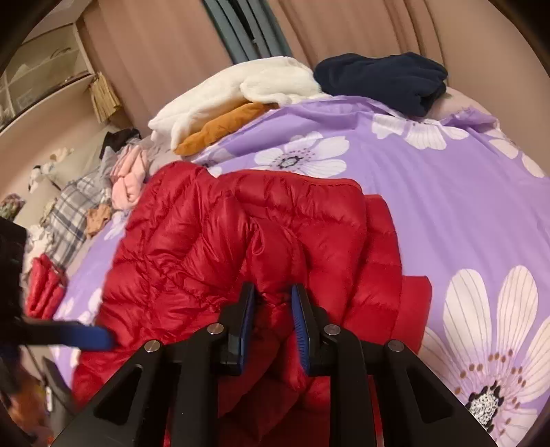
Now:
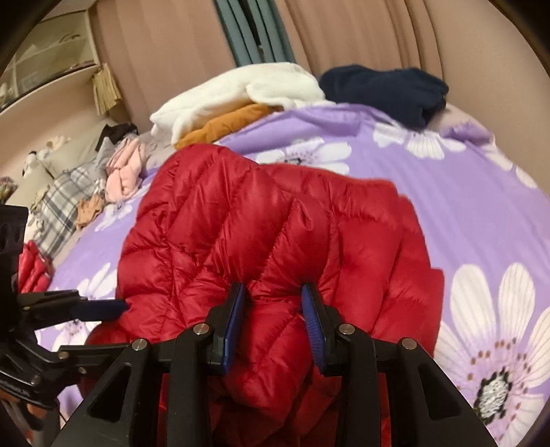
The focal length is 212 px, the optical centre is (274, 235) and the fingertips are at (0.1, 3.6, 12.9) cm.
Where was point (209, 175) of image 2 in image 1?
[185, 197]
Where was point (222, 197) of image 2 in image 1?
[194, 219]
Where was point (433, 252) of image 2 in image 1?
[428, 256]
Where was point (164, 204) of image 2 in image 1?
[146, 221]
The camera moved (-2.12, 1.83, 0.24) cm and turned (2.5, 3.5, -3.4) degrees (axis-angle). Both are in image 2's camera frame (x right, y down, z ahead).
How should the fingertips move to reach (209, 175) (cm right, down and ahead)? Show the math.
Same point in image 1: (185, 197)
Lens distortion: small
With the camera's turn undone = (185, 197) rotated by (-2.5, -3.5, 3.4) degrees = (172, 200)
Disparity in x = 172 − 209 = -37 px
Pixels from centre = 172 − 274 = -102 px
Depth = (focal length × move right − pixels from centre × move ahead) ÷ disparity = (212 × (-2.12) − (-102) × 0.24) ÷ (-37) = (-449.44 − (-24.48)) ÷ (-37) = -424.96 ÷ (-37) = 11.5 cm
Right of the camera ≈ -3.8 cm
Down from the camera ≈ -3.5 cm
From the fingertips = (right, down, depth) − fingertips = (-3.8, -3.5, 11.5) − (0.1, 3.6, 12.9) = (-3.9, -7.1, -1.4) cm
Between the fingers? no
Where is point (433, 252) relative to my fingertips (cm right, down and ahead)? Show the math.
Same point in image 1: (428, 256)
Lens distortion: too large to triangulate
Estimated depth ≈ 16.4 cm
Right of the camera ≈ 15.5 cm
Down from the camera ≈ 1.7 cm
From the fingertips = (right, down, depth) − fingertips = (15.5, 1.7, 16.4) − (0.1, 3.6, 12.9) = (15.4, -1.9, 3.5) cm
Between the fingers? no
